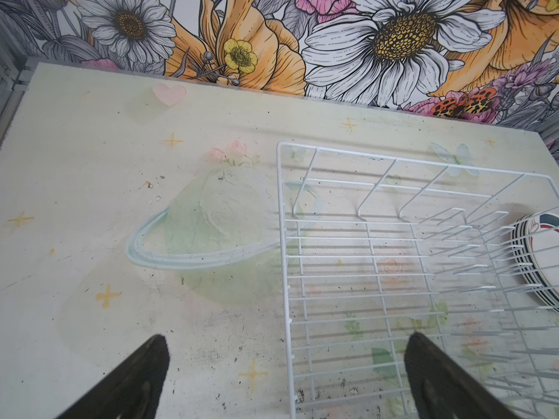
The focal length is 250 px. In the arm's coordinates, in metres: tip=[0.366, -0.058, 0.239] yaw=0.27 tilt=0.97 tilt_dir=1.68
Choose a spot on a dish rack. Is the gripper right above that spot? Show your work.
Dish rack: at (400, 261)
Going straight down, the gripper lands at: (242, 350)
Error right in the picture ≈ 0.238 m
Error up in the picture ≈ 0.116 m
Picture right, in the arm's axes = (cos(yaw), sin(yaw)) = (cos(0.27), sin(0.27)) = (0.964, 0.267)
Picture up, in the arm's axes = (-sin(yaw), cos(yaw)) = (-0.267, 0.964)
Move = error right × picture right + error up × picture up = 0.238 × (0.964, 0.267) + 0.116 × (-0.267, 0.964) = (0.198, 0.175) m
Goal = tip + move = (0.366, -0.058) + (0.198, 0.175) = (0.564, 0.117) m
Distance to move = √(0.198² + 0.175²) = 0.264 m
Lined up (within 0.02 m)? 0.264 ≥ 0.02, so no
